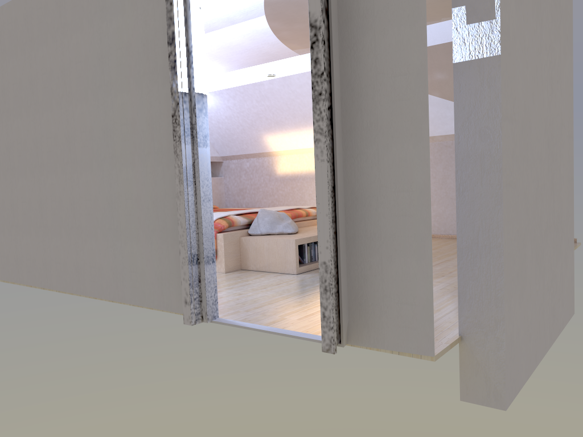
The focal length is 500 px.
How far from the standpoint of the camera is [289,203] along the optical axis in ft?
26.1

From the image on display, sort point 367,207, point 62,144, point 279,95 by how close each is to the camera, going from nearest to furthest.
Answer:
point 367,207 → point 62,144 → point 279,95

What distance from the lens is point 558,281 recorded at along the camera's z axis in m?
3.41

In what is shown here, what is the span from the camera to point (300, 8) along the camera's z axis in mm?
4626

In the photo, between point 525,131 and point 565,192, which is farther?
point 565,192

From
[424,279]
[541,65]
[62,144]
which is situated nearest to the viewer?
[424,279]

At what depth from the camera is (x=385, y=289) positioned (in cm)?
230

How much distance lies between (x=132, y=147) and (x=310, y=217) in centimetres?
281

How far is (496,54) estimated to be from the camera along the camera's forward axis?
2264mm

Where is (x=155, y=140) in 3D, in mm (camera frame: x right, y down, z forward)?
(-861, -496, 3201)

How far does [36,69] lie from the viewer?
403 cm

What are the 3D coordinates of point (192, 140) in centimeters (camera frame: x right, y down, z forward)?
(-56, -44, 286)

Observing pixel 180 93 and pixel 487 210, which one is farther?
pixel 180 93

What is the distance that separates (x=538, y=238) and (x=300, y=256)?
2150 millimetres

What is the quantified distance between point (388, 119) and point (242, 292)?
1936mm

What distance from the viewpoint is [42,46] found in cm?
394

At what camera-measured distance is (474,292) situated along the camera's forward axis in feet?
7.90

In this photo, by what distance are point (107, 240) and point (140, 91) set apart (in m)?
1.09

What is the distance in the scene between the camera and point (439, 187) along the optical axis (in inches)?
255

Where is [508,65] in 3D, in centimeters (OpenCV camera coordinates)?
(101, -71, 235)

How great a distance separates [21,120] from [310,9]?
3.10 metres

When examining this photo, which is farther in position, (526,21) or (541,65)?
(541,65)

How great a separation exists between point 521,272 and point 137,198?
7.79 feet
